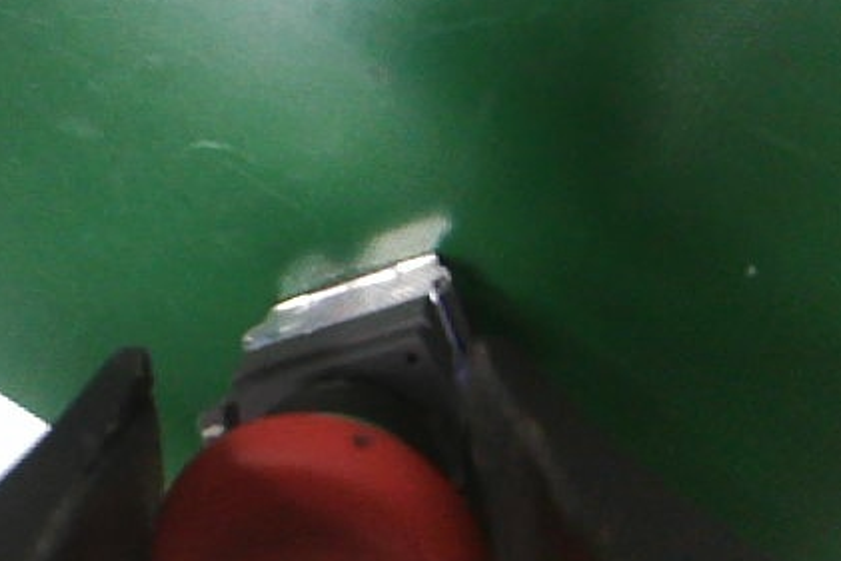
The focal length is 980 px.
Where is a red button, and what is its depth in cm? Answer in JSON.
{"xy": [314, 538], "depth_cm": 9.3}
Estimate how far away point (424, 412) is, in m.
0.120
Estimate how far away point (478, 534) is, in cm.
9.9
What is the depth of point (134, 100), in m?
0.178
